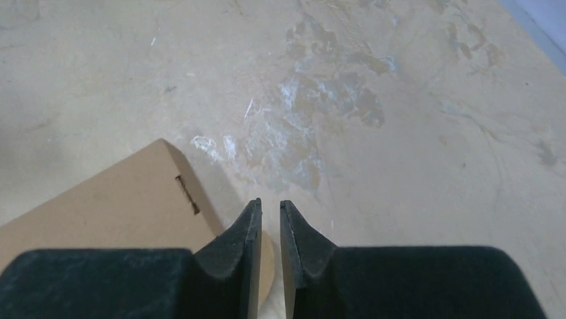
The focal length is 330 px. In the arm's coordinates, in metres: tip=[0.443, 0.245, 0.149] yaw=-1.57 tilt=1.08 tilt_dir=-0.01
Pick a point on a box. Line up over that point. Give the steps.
Box: pixel (139, 207)
Spot straight below the gripper: (266, 238)
Gap right in the image ≈ -0.087 m
Gap up in the image ≈ 0.017 m
Image right, in the arm's axes = (cos(yaw), sin(yaw)) = (cos(-1.57), sin(-1.57)) = (0.001, -1.000)
Image up, in the arm's axes = (-sin(yaw), cos(yaw)) = (1.000, 0.001)
Move = gap right × image right + gap up × image up = -0.087 × (0.001, -1.000) + 0.017 × (1.000, 0.001) = (0.017, 0.087) m
Goal = tip + move = (0.443, 0.245) + (0.017, 0.087) = (0.460, 0.332) m
Length of the move = √(0.017² + 0.087²) = 0.089 m
Already lined up (within 0.02 m)? 0.089 ≥ 0.02, so no
